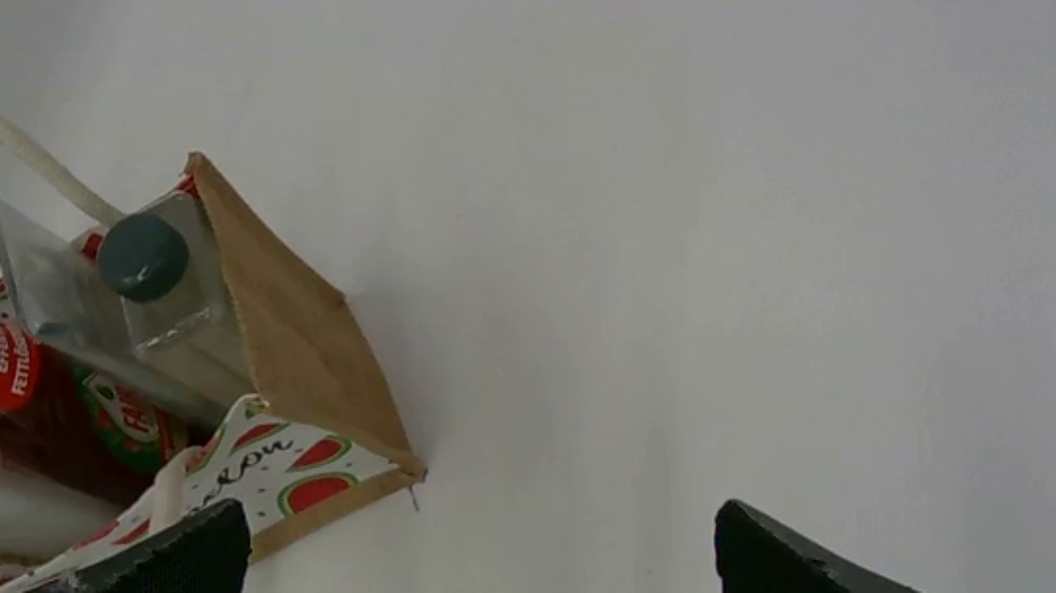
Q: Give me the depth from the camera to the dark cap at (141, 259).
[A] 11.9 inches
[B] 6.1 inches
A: [A]
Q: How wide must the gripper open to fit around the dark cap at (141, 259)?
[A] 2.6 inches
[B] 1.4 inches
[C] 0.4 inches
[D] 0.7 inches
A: [B]
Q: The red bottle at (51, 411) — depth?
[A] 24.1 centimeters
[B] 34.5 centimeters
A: [B]
